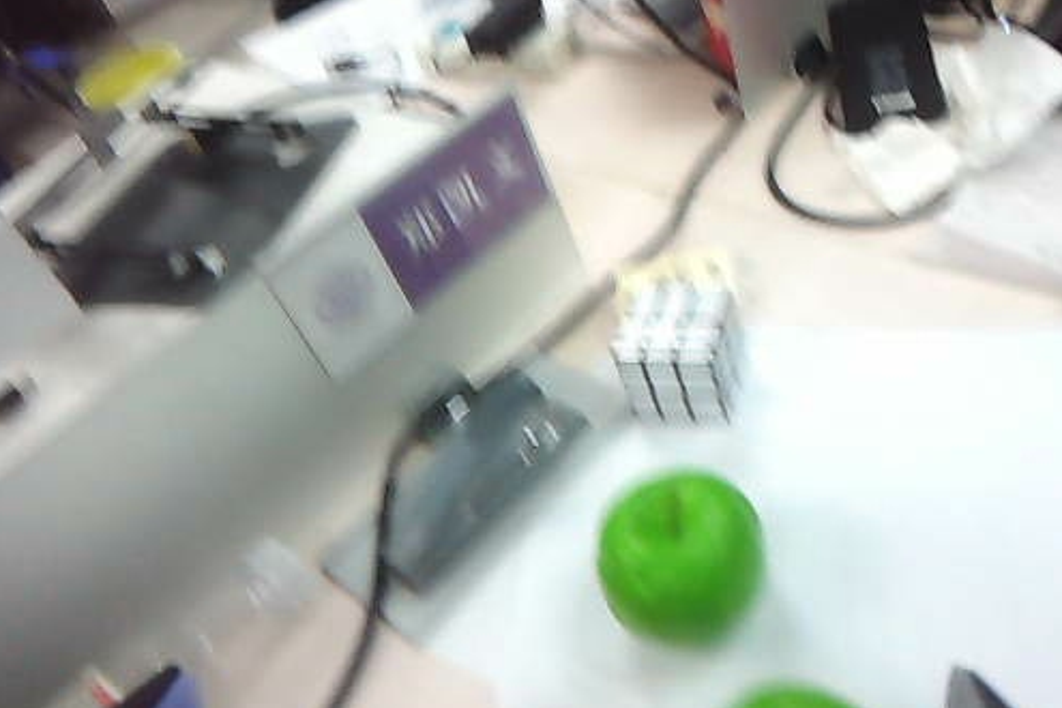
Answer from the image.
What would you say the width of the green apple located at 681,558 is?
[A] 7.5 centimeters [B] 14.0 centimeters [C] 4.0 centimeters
A
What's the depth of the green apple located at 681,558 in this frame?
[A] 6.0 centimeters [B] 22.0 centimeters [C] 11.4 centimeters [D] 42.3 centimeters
D
